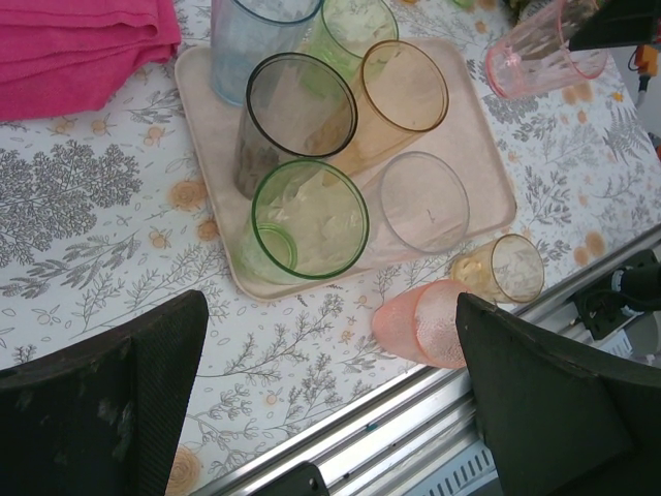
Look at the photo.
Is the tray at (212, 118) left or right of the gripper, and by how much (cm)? Left: 12.0 centimeters.
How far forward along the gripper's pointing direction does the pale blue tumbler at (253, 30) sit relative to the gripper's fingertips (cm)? Approx. 23.7 centimeters.
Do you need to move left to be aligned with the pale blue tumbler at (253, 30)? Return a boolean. True
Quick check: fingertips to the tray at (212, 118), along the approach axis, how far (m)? Approx. 0.279 meters.
